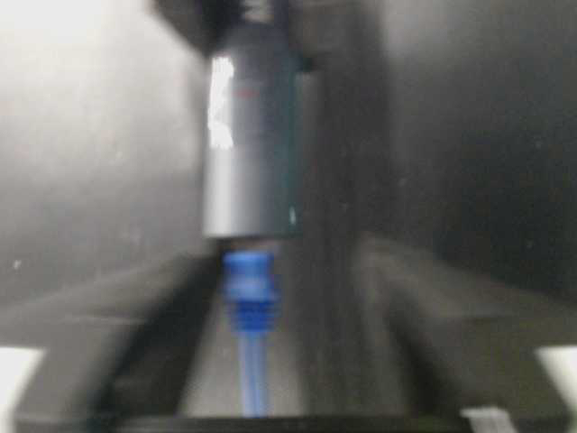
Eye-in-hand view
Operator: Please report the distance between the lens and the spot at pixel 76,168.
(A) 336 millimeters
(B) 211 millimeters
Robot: B
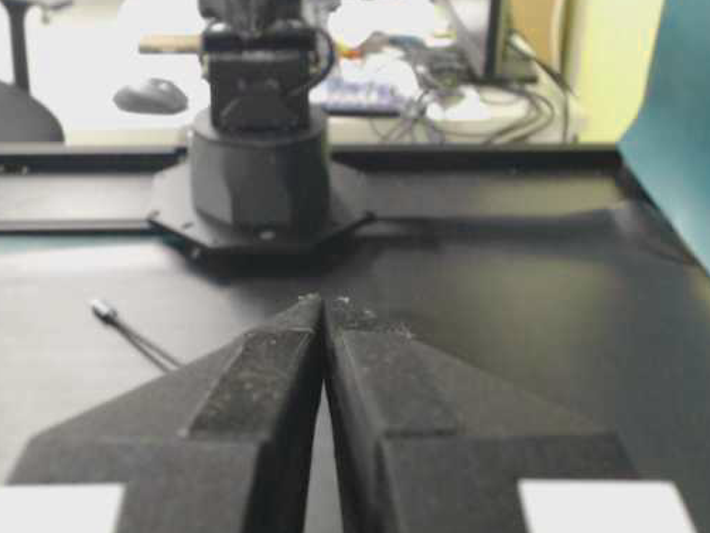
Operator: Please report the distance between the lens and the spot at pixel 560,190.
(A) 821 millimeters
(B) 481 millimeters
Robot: A
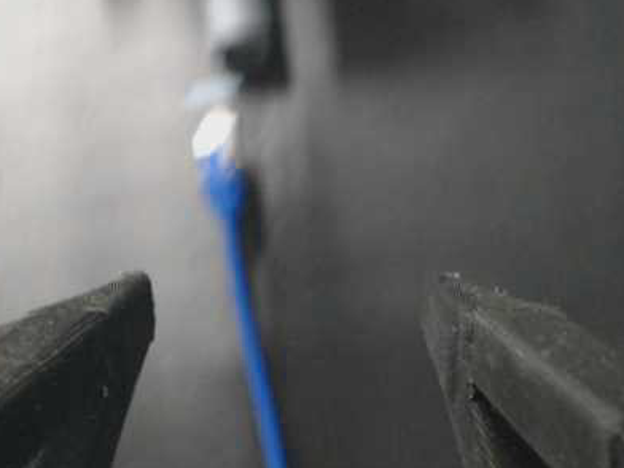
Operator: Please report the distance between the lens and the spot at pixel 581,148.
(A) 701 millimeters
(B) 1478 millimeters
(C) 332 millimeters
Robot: C
